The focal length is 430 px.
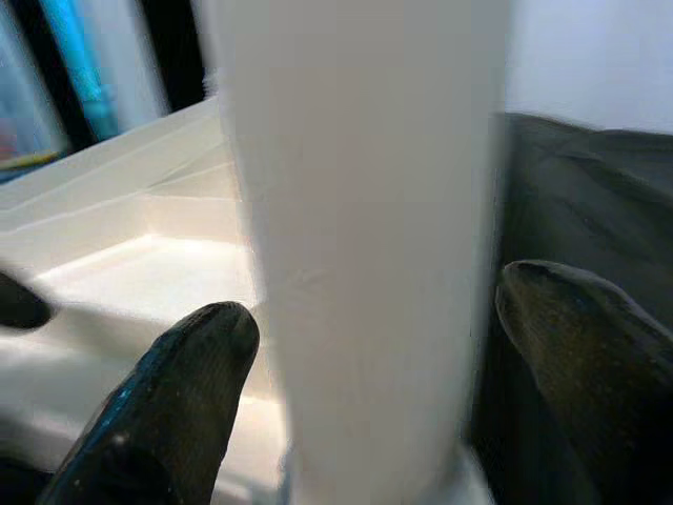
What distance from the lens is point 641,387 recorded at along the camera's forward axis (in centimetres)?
6.1

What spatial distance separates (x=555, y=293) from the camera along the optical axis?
80mm

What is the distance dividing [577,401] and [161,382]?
2.69 inches

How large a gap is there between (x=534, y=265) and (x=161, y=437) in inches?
3.44

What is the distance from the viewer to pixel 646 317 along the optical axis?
0.240ft

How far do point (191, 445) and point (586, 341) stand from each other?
6.8 centimetres

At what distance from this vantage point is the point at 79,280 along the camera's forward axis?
0.890ft

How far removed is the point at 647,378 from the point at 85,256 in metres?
0.32

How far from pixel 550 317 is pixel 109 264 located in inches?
11.27

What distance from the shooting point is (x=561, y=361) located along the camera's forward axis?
0.08m

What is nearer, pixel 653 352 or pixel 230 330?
pixel 653 352

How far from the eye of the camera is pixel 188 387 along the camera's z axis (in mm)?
70

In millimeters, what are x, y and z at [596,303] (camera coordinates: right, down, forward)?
(45, 10, 73)

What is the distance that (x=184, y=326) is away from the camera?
3.29 inches

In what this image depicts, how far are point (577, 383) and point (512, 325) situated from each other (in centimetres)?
2.7

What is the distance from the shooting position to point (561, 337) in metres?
0.08

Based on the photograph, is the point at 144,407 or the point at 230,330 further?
the point at 230,330

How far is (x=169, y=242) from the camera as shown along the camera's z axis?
1.025 ft

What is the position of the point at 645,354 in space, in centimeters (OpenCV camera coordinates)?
(4.6, 1.6, 6.2)

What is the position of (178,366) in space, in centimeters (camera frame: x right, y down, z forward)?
(-2.6, 1.9, 6.9)
